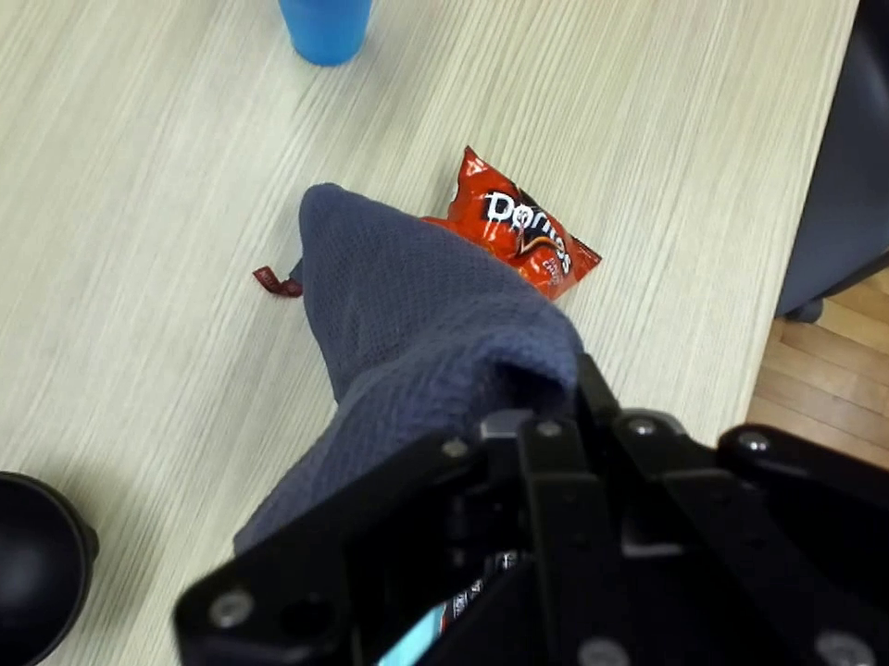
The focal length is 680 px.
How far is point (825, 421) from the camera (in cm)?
127.6
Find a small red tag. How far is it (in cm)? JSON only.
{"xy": [278, 288], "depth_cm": 50.0}
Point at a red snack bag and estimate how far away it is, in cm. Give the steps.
Pixel: (500, 220)
Opposite edges: (457, 191), (572, 283)
Size in pixels = √((572 − 457)² + (283 − 191)²) = 147 px
Real size ≈ 10.7 cm
Distance from the camera = focal length × real size / size in pixels = 680 × 10.7 / 147 = 49.5 cm
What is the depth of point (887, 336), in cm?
130.7
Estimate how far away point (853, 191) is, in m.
0.859
